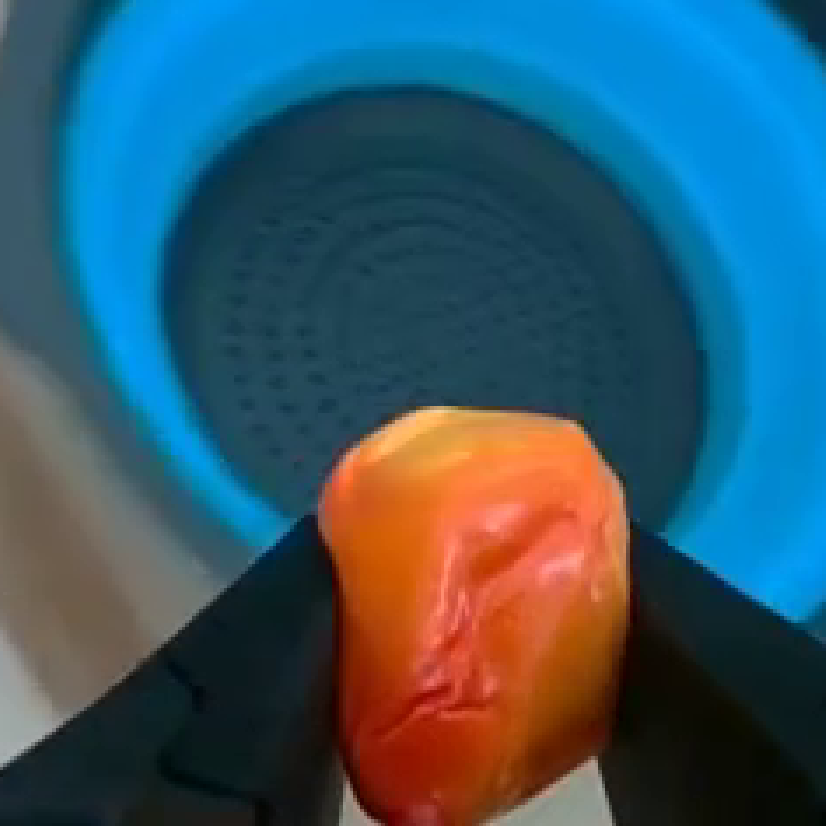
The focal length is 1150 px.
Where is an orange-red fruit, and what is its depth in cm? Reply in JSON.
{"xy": [474, 498], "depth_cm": 9.1}
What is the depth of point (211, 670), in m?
0.073
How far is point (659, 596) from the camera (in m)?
0.087
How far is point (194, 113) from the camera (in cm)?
25.5
